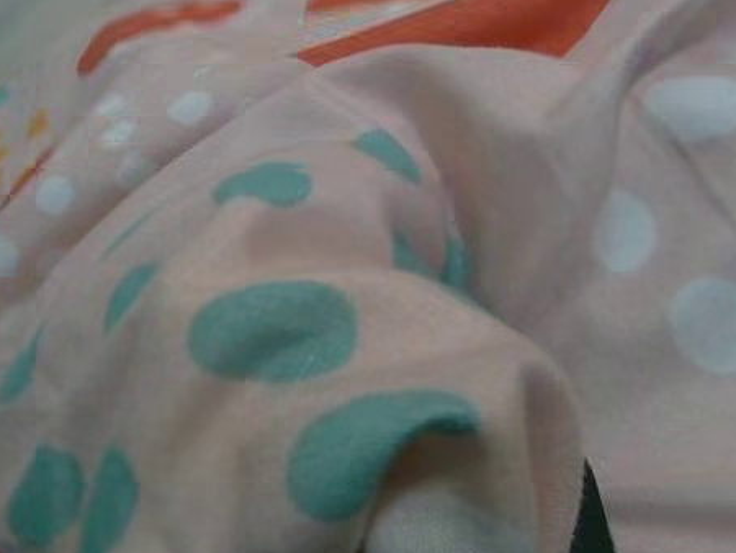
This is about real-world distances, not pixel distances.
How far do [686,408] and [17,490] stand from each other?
0.096 metres

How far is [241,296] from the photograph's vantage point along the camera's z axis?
0.066 meters

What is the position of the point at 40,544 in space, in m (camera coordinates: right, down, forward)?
(-0.044, 0.036, 0.090)

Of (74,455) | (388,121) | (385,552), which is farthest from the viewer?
(388,121)

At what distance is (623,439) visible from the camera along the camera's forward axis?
0.301 ft

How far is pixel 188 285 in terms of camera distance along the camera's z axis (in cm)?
6.9

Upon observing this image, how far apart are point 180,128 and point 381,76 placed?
52mm

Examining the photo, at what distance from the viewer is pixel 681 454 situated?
0.091 meters

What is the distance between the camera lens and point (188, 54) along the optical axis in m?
0.169

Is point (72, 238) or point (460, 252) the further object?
point (72, 238)

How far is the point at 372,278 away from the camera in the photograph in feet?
0.222

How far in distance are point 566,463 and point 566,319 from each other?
0.037 m

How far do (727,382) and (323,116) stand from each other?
73 mm

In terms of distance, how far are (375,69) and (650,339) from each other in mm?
63

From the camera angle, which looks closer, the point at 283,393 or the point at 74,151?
the point at 283,393

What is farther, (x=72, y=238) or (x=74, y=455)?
(x=72, y=238)

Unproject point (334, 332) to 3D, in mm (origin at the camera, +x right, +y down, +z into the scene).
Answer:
(-3, 5, 64)

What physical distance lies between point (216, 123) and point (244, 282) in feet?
0.270

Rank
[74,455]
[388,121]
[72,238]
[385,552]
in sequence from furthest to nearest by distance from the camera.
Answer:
1. [72,238]
2. [388,121]
3. [74,455]
4. [385,552]

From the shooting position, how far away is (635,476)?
0.089 m

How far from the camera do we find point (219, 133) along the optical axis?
0.116m

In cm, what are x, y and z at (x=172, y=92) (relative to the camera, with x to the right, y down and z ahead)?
(-4.5, -4.2, 15.1)

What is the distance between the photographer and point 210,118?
142 mm
